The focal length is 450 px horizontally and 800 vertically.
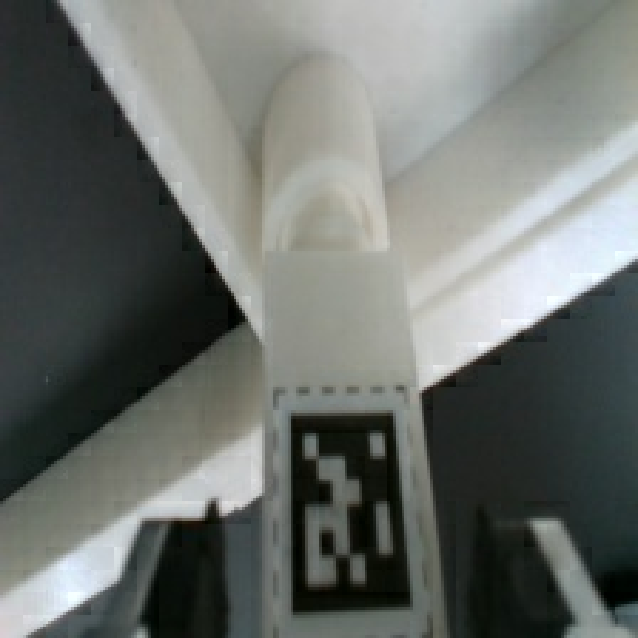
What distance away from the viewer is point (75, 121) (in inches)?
4.96

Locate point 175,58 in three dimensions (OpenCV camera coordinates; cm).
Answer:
(-3.5, -3.4, 10.7)

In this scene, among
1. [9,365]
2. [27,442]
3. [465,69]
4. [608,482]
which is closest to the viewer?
[465,69]

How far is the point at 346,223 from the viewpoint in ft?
0.36

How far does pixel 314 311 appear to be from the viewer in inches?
3.73

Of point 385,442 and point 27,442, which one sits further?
point 27,442

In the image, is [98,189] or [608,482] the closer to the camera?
[98,189]

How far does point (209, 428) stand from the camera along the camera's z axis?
0.517ft

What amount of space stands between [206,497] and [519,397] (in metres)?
0.14

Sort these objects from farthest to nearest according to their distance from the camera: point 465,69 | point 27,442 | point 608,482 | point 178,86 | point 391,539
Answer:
point 608,482, point 27,442, point 465,69, point 178,86, point 391,539

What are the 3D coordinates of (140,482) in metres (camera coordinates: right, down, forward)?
(-0.067, 0.035, 0.166)

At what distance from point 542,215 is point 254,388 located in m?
0.09

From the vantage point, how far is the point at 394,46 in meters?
0.12

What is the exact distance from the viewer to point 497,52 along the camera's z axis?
127 mm

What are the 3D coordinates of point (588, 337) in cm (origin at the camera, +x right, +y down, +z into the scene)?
(11.0, 0.6, 18.8)

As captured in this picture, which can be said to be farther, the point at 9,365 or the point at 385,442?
the point at 9,365

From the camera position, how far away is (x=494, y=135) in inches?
5.08

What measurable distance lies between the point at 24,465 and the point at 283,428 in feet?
0.54

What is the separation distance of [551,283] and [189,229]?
0.11 meters

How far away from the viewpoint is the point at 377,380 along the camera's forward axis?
9.1cm

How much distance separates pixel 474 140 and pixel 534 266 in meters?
0.03

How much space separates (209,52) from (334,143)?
3.8 centimetres

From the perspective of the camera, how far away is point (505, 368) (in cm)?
19.2
